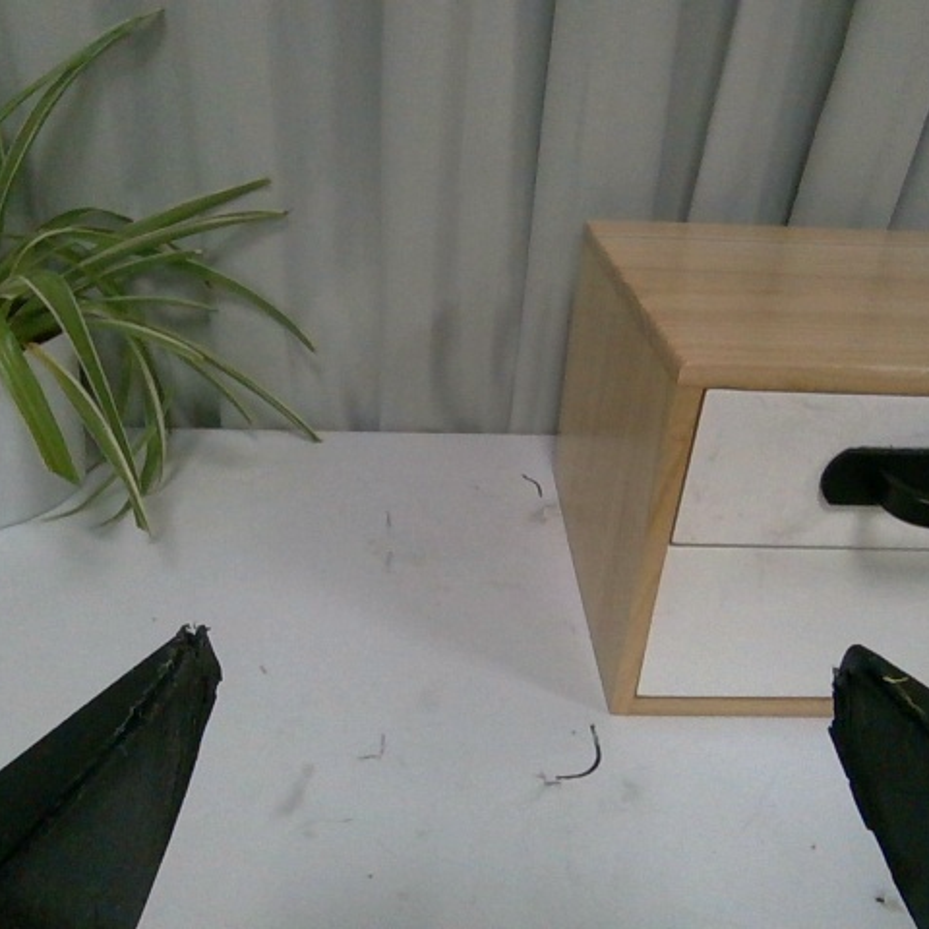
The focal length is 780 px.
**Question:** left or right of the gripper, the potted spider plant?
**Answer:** left

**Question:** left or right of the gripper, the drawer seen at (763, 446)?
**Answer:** right

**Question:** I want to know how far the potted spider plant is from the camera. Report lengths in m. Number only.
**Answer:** 0.454

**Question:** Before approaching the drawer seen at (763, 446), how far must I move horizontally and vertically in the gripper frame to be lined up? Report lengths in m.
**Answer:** 0.131 to the right, 0.088 down

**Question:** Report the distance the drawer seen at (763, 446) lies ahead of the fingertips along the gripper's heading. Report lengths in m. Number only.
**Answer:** 0.221

